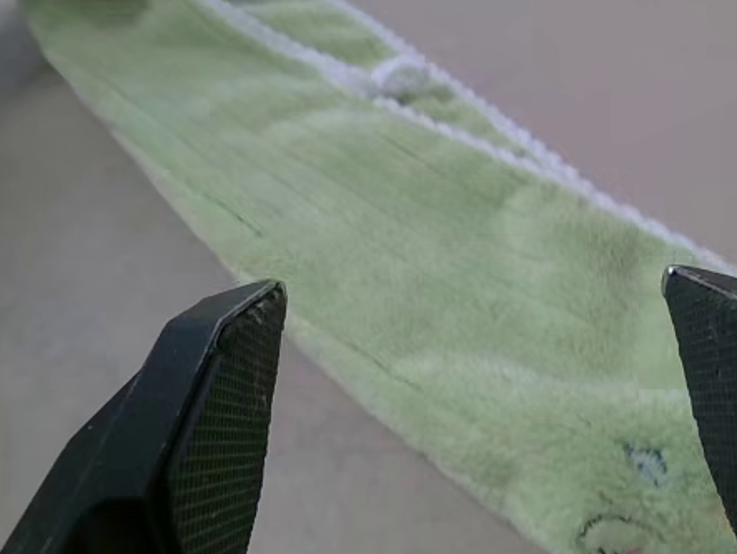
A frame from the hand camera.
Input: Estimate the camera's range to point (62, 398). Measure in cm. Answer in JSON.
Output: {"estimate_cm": 20.2}
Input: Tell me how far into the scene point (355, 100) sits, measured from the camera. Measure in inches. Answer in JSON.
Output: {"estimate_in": 9.9}
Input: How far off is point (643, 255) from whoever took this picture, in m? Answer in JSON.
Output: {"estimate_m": 0.188}
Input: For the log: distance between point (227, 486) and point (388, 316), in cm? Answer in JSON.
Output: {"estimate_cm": 12.0}
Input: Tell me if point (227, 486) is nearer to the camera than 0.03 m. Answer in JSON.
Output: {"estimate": false}
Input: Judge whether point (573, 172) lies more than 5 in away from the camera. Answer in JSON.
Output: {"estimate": true}
